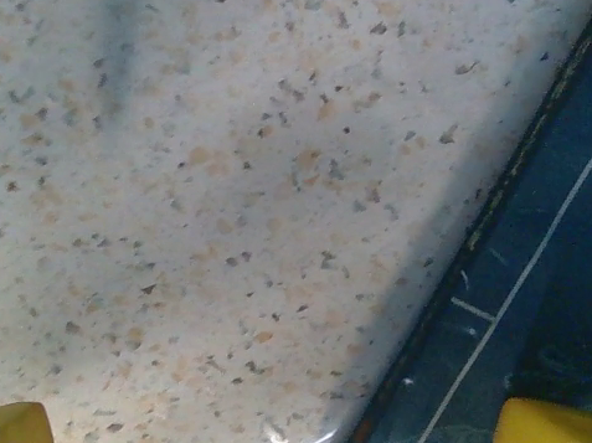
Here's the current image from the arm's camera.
[request] distance from camera to the dark book at column 562, row 255?
[reply] ~3.7 in
[request] Estimate how far from the lens the point at column 129, row 402 is.
[reply] ~4.1 in
[request] Checking: how far is the dark book at column 562, row 255 from the point at column 144, row 307?
[reply] ~3.3 in
[request] How far into the scene is the point at column 417, row 181, counting from the camera?
[reply] ~3.8 in
[request] Distance of the point at column 53, row 392 from the lens?
[reply] ~4.1 in
[request] Is the point at column 533, row 164 less than 2.5 in out from the lens? (Y/N)
[reply] N
[request] Measure the straight-line distance from the point at column 547, row 41 to the point at column 53, row 392.
[reply] ~4.9 in
[request] What's the length of the vector from the point at column 129, row 402 to the point at column 533, row 164?
[reply] ~3.8 in
